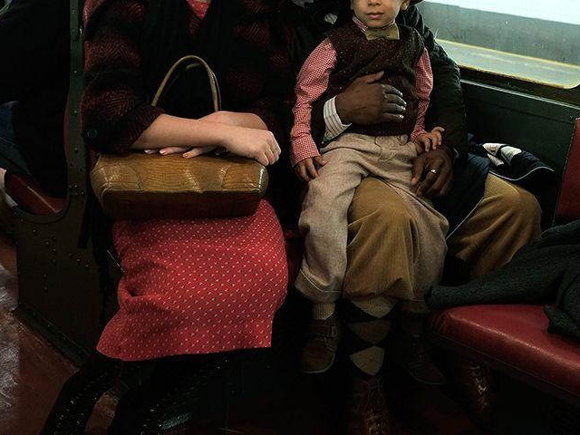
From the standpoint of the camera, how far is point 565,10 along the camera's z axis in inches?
120

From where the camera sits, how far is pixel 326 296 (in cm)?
258

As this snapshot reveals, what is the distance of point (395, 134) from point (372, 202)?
0.33 metres

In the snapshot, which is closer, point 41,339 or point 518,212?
point 518,212

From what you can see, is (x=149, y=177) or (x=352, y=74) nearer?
(x=149, y=177)

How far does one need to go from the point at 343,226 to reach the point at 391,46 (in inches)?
25.6

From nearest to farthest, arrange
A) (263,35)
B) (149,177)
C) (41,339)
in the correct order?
(149,177) < (263,35) < (41,339)

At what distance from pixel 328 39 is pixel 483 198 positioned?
2.32ft

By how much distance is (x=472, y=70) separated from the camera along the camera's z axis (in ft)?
11.0

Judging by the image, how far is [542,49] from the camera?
316 cm

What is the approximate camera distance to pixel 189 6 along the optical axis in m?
2.71

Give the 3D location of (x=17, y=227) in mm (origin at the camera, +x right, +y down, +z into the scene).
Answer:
(-970, 35, 3323)

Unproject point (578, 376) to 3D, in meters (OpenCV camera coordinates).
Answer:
(0.67, 0.37, 2.06)

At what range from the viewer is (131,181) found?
7.54 feet

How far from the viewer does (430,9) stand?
3.56 meters

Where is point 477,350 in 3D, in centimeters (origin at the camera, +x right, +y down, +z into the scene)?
(47, 34, 227)

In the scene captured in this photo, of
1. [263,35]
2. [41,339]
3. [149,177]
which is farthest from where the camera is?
[41,339]

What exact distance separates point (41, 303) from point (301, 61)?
1285 millimetres

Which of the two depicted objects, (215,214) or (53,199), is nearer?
(215,214)

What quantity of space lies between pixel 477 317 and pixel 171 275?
2.58ft

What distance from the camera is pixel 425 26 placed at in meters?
3.22

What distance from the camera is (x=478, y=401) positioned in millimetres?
2827

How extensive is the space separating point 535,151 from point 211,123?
1277 millimetres
